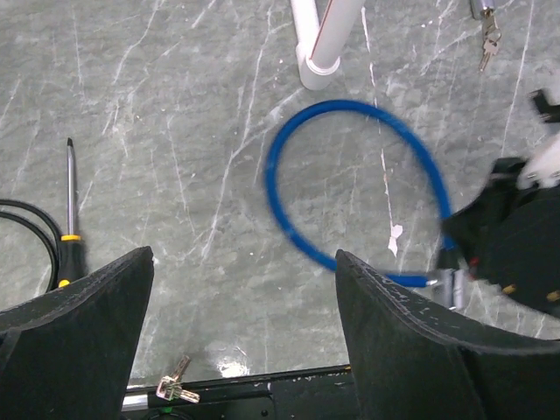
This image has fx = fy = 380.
What depth does the camera see pixel (77, 403) at? -> approximately 85 millimetres
Could you figure out which of pixel (129, 274) and pixel (16, 303) is farther away? -> pixel (16, 303)
What distance is pixel (195, 46) from the camera at? -> approximately 400 millimetres
Please report the distance between the lens and pixel (71, 86). -> approximately 376 millimetres
